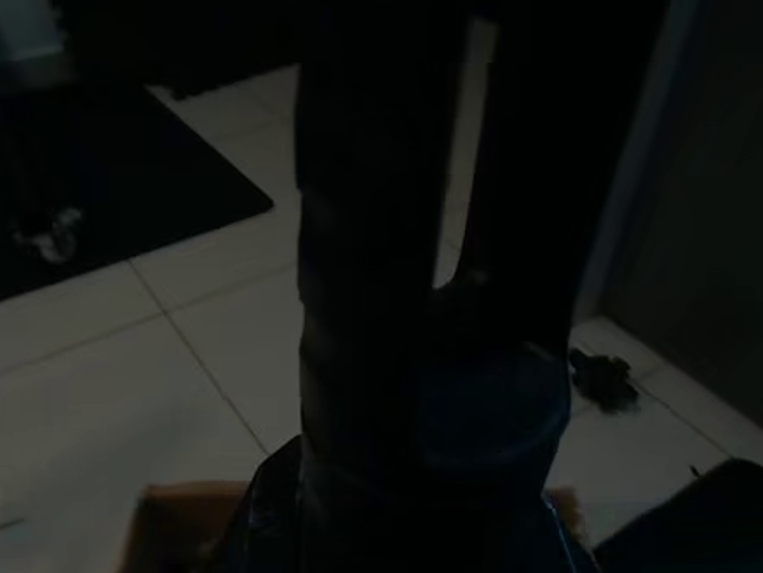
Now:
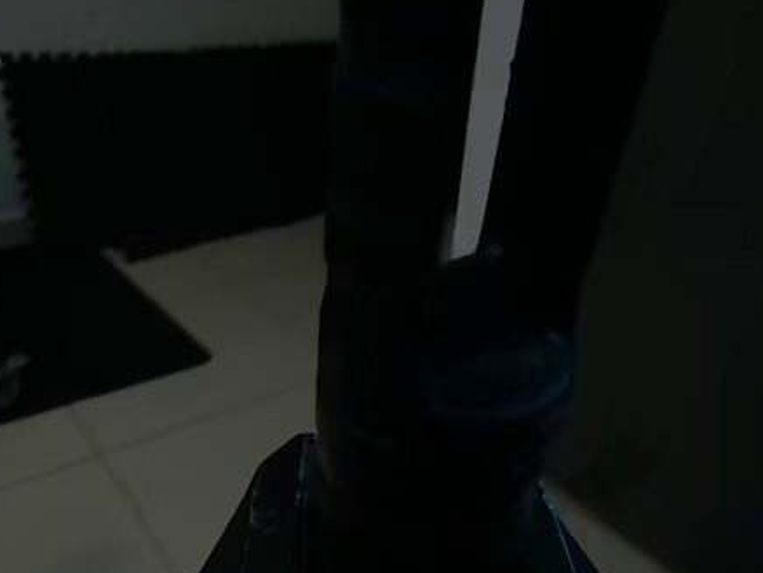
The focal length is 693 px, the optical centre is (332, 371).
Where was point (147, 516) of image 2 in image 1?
[220, 375]
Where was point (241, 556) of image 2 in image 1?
on the gripper
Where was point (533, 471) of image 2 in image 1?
on the gripper
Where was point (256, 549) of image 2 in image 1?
on the gripper
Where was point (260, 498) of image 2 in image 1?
on the gripper
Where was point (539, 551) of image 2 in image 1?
on the gripper
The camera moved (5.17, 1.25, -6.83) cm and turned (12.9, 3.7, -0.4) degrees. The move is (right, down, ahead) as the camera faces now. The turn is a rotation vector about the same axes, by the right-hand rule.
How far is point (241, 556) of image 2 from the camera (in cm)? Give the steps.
Match in image 1: it moves with the camera, so can't triangulate
Depth ≈ 7.2 cm
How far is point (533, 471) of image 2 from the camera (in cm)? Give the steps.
Match in image 1: it moves with the camera, so can't triangulate
Depth ≈ 6.5 cm
